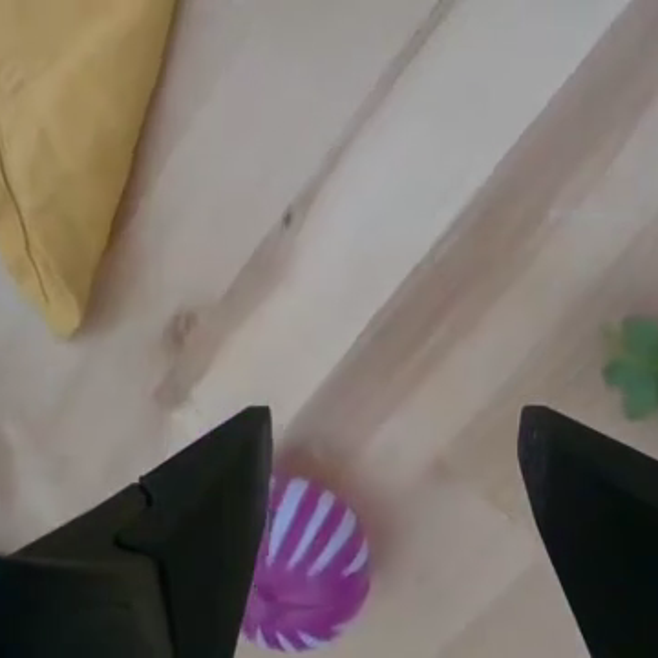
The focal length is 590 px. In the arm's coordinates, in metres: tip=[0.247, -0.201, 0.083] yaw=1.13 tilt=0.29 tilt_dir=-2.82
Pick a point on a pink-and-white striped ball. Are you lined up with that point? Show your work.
Pink-and-white striped ball: at (304, 589)
Spot straight below the gripper: (433, 354)
Error right in the image: about -0.035 m
Error up in the image: about -0.065 m
Image right, in the arm's axes = (cos(yaw), sin(yaw)) = (cos(1.13), sin(1.13)) = (0.427, 0.904)
Image up, in the arm's axes = (-sin(yaw), cos(yaw)) = (-0.904, 0.427)
Move = error right * image right + error up * image up = -0.035 * (0.427, 0.904) + (-0.065) * (-0.904, 0.427) = (0.044, -0.059) m
New position = tip + move = (0.247, -0.201) + (0.044, -0.059) = (0.291, -0.260) m
Distance to move = sqrt(0.044^2 + (-0.059)^2) = 0.074 m
Lined up (within 0.02 m)? 0.074 >= 0.02, so no
